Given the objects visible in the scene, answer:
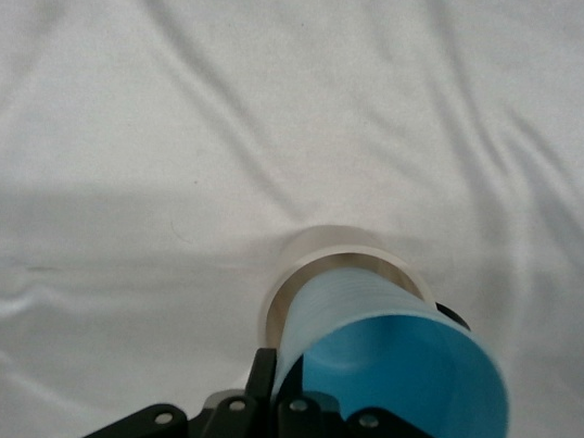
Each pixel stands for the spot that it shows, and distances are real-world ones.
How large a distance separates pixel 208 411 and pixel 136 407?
0.23 meters

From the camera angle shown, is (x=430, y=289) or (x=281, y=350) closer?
(x=281, y=350)

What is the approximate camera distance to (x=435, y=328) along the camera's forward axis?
0.595 ft

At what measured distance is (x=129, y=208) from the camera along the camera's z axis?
292 mm

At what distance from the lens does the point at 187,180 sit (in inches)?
11.38

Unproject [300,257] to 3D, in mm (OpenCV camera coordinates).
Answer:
(5, 23, 253)

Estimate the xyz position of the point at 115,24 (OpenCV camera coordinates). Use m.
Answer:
(-0.114, -0.125, 0.275)

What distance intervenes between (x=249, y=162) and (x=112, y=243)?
0.11 metres

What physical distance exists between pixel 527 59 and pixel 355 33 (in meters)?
0.12

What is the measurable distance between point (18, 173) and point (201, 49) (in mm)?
149

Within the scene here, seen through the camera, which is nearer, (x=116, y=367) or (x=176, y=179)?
(x=176, y=179)

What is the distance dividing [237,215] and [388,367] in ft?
0.47

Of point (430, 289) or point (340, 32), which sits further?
point (430, 289)

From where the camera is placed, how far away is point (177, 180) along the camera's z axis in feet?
0.95

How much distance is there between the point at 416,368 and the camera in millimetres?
188

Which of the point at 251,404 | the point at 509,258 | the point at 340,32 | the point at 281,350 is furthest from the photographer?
the point at 509,258

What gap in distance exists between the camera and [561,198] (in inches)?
11.35

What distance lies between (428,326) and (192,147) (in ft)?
0.62

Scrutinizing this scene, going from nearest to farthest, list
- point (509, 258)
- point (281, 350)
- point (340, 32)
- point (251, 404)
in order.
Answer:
point (251, 404)
point (281, 350)
point (340, 32)
point (509, 258)

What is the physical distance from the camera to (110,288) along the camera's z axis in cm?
30.1

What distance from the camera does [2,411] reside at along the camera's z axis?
315mm

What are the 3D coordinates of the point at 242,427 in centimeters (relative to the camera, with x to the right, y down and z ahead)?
(-1.3, 5.3, 10.6)

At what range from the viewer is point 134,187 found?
0.29 metres
